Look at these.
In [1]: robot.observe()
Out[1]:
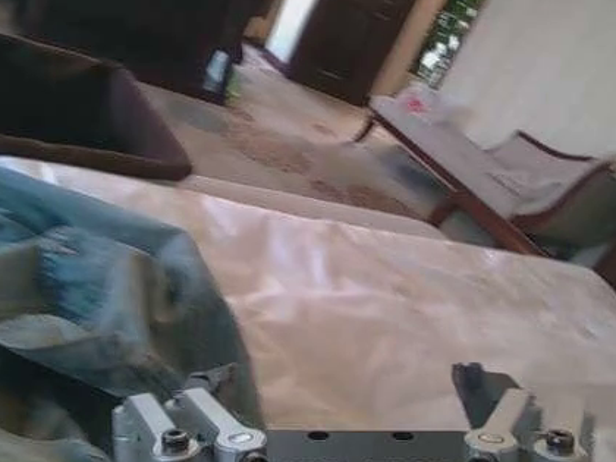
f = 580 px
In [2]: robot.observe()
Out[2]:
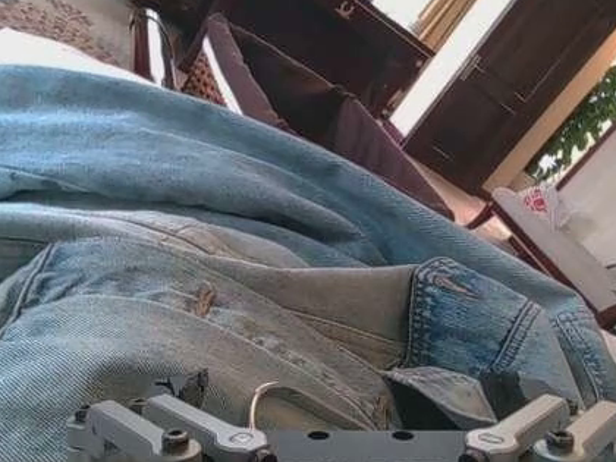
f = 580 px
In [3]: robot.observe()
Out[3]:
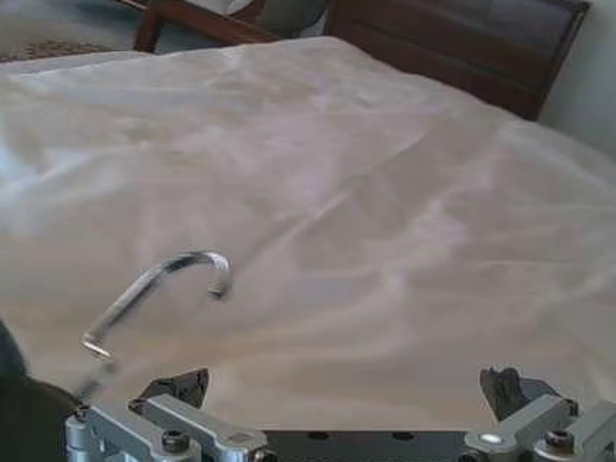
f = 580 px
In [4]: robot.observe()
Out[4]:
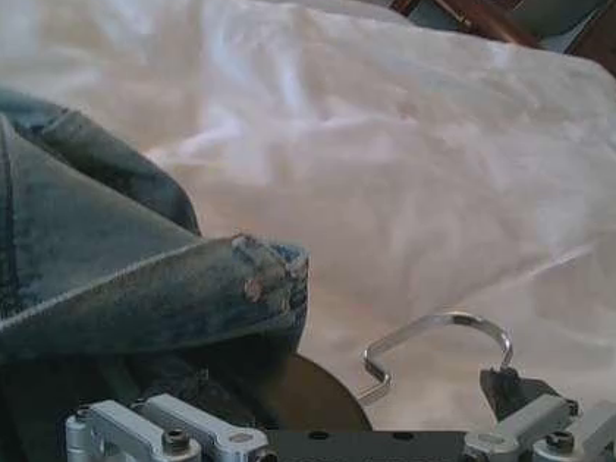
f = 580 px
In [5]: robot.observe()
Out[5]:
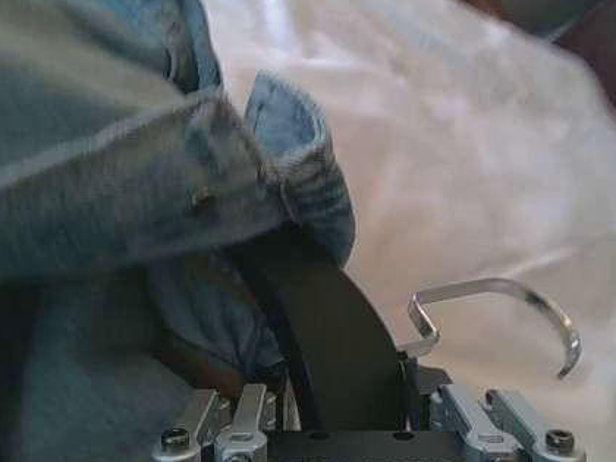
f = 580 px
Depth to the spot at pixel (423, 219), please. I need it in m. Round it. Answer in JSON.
{"estimate_m": 0.4}

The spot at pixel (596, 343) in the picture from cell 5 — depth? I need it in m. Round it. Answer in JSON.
{"estimate_m": 0.5}

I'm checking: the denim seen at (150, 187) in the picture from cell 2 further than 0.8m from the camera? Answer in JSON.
{"estimate": false}

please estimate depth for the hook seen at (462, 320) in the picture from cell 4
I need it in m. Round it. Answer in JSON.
{"estimate_m": 0.4}

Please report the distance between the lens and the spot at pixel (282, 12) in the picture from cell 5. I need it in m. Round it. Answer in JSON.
{"estimate_m": 0.5}

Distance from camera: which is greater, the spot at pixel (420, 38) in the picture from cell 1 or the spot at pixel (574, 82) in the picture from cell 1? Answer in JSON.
{"estimate": "spot at pixel (420, 38) in the picture from cell 1"}

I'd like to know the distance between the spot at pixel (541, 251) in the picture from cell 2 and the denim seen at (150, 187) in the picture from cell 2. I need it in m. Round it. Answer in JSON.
{"estimate_m": 3.4}

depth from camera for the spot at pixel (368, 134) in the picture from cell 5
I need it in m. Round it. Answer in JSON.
{"estimate_m": 0.4}

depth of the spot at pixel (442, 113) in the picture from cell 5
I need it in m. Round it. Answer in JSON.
{"estimate_m": 0.6}

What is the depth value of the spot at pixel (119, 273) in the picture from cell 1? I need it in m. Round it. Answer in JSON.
{"estimate_m": 0.5}

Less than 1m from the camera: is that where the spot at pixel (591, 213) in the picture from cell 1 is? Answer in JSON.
{"estimate": false}

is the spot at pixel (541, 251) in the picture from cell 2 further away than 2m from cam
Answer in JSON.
{"estimate": true}

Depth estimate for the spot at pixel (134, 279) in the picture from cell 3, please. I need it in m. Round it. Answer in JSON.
{"estimate_m": 0.5}

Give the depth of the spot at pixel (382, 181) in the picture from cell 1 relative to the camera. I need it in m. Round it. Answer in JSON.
{"estimate_m": 3.8}

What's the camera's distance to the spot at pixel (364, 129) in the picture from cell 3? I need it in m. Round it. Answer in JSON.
{"estimate_m": 0.9}

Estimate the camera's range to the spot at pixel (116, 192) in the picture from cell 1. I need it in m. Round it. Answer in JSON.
{"estimate_m": 0.8}

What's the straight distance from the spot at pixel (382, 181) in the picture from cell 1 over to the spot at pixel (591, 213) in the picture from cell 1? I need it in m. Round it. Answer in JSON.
{"estimate_m": 1.3}

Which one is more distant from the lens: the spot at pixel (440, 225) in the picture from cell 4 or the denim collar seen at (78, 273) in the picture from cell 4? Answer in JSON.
{"estimate": "spot at pixel (440, 225) in the picture from cell 4"}

